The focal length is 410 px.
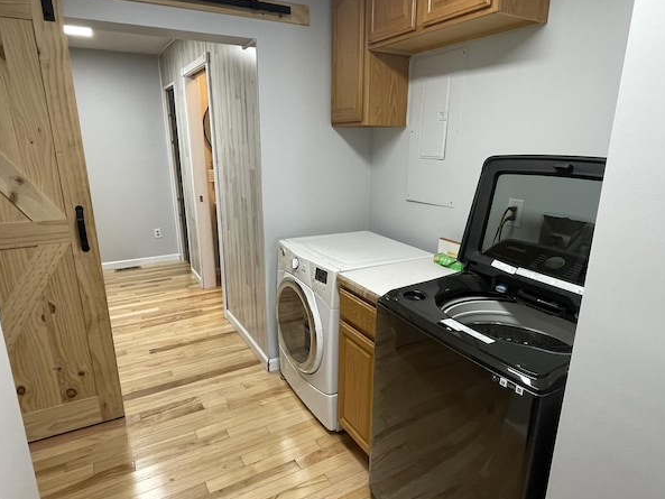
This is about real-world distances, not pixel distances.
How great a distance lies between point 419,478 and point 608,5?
167 centimetres

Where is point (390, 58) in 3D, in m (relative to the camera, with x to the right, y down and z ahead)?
(0.31, -1.00, 2.15)

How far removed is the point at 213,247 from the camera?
4169 mm

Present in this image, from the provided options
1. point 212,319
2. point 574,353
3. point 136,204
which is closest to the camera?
point 574,353

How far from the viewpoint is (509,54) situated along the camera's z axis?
168cm

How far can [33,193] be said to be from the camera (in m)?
1.83

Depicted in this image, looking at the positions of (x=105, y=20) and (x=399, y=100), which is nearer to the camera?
(x=105, y=20)

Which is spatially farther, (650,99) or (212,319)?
(212,319)

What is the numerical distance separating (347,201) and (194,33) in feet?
4.09

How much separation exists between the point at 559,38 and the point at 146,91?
14.5 ft

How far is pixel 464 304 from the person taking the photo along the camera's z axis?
149 centimetres

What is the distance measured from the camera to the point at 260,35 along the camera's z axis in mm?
2193

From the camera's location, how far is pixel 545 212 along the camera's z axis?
1.43 metres

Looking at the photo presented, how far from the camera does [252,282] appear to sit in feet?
9.10

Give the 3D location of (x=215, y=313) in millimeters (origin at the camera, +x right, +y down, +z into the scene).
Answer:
(-1031, 567, 3608)

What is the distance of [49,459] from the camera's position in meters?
1.94

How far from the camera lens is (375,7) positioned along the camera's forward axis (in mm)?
1976

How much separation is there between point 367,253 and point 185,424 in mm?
1328

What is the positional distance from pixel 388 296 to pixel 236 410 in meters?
1.34

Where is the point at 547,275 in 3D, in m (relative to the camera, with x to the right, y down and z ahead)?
(0.72, 0.09, 1.35)

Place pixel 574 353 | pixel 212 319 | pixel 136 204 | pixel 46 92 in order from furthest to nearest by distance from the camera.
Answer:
pixel 136 204
pixel 212 319
pixel 46 92
pixel 574 353

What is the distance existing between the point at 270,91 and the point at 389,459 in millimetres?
1917

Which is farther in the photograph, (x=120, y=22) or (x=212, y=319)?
(x=212, y=319)
